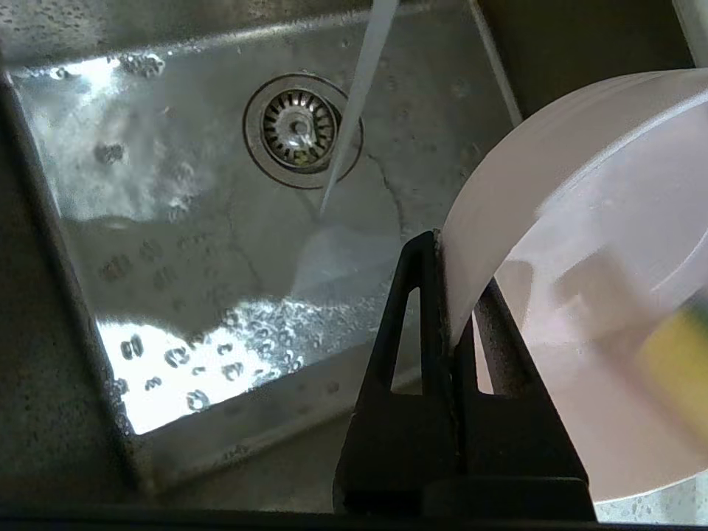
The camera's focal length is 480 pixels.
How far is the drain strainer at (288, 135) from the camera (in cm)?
50.6
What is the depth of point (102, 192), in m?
0.43
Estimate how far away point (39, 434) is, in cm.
29.7
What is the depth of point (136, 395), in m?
0.42
